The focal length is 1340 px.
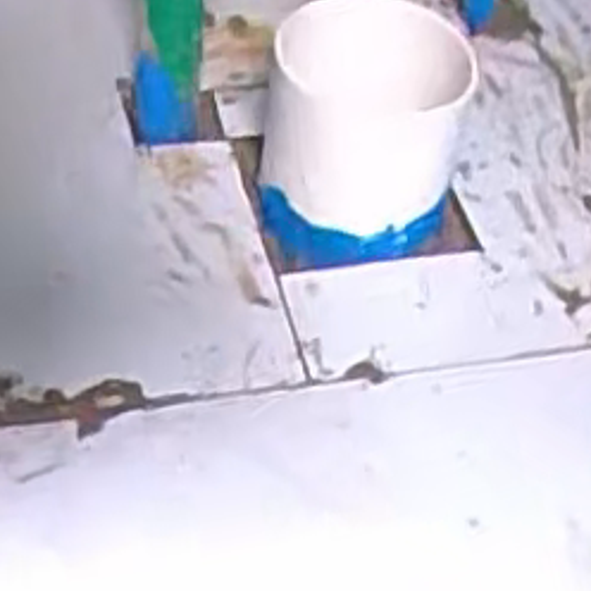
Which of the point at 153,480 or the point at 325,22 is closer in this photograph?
the point at 153,480

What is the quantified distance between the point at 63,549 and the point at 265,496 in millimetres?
67

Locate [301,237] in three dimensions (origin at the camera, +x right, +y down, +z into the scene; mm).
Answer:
(2, -22, 512)

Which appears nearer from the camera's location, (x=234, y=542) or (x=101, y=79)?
(x=234, y=542)

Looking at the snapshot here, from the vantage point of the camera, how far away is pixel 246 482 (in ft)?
1.446

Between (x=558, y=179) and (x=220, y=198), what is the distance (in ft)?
0.468

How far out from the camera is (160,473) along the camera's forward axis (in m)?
0.441

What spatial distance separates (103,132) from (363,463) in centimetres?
19.3

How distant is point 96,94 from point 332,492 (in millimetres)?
216

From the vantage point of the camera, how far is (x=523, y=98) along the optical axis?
59.2 centimetres

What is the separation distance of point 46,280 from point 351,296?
117mm

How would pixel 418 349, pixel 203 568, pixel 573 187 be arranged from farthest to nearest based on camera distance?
1. pixel 573 187
2. pixel 418 349
3. pixel 203 568

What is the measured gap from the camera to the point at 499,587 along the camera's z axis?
1.382 ft

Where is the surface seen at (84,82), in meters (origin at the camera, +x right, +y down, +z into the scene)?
(-0.090, -0.091, 0.575)

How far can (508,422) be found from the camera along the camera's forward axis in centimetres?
46.2

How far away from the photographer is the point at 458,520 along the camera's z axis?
437mm

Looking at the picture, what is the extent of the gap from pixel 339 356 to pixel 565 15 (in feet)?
0.845

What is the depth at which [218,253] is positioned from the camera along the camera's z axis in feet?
1.667

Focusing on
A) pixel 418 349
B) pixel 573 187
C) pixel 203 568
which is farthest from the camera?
pixel 573 187

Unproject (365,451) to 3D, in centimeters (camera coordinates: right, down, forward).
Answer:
(2.4, 5.3, 45.1)

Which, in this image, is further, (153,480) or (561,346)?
(561,346)

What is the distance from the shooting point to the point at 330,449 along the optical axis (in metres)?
0.450

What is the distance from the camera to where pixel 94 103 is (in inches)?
22.14
